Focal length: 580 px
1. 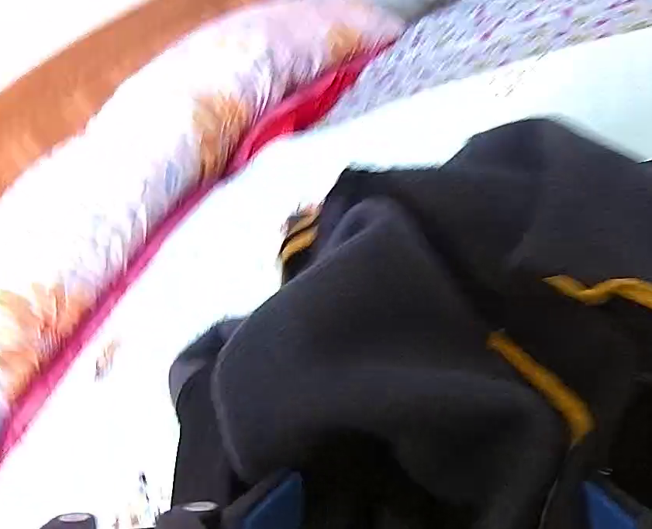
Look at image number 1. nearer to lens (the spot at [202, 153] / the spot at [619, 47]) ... the spot at [619, 47]
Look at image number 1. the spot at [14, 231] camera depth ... 82.6 centimetres
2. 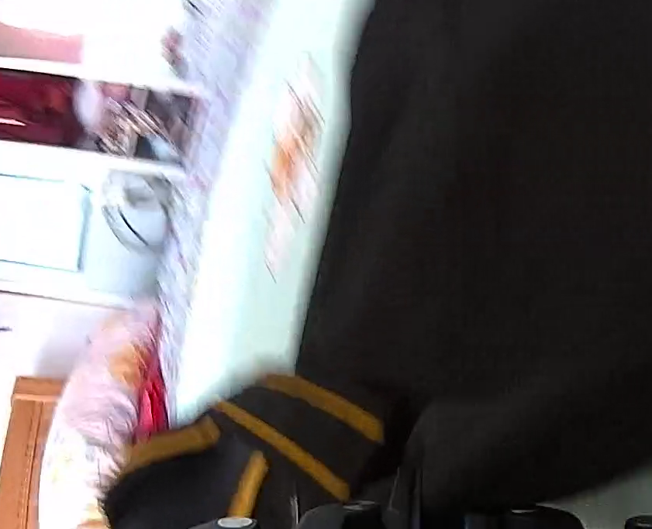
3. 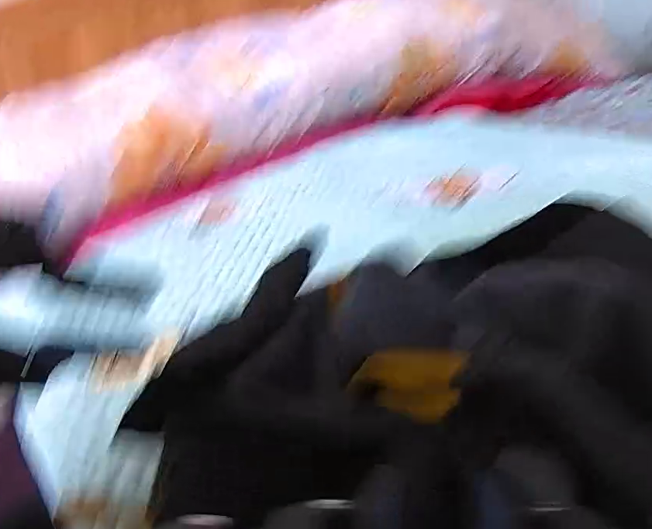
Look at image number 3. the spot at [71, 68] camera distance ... 109.5 centimetres
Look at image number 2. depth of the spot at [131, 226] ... 252.2 centimetres
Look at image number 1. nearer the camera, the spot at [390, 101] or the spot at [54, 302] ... the spot at [54, 302]
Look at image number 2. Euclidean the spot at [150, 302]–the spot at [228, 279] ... 123.3 centimetres
